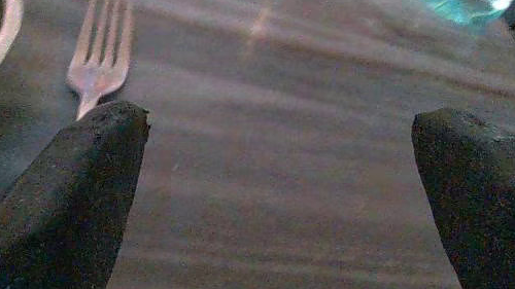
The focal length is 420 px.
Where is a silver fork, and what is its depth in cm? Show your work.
Location: (98, 69)
Opposite edges: (75, 50), (128, 66)
Apparent size = √((128 - 75)² + (66 - 50)²) = 55 px
Physical size ≈ 2.5 cm
Distance from the camera = focal length × physical size / apparent size = 420 × 2.5 / 55 = 19.1 cm
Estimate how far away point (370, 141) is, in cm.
19.7
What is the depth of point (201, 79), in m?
0.197
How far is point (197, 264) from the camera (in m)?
0.132
